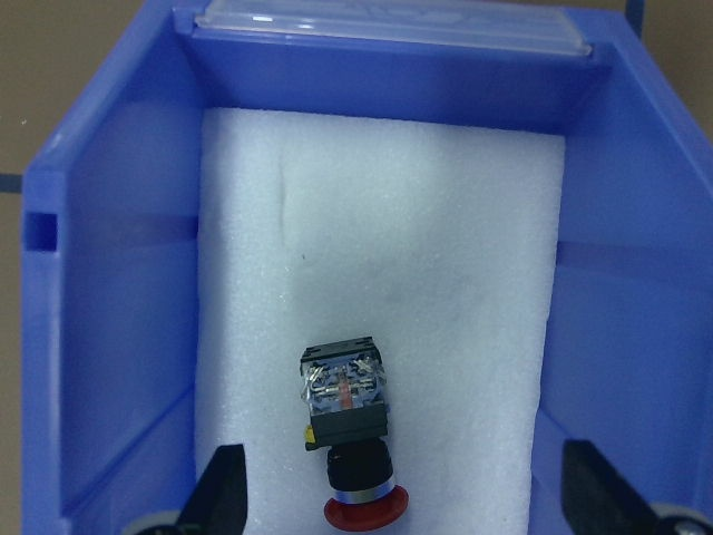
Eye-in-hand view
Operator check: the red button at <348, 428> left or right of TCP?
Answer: I'm going with left.
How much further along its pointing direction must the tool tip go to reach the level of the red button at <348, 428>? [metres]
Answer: Estimated 0.055 metres.
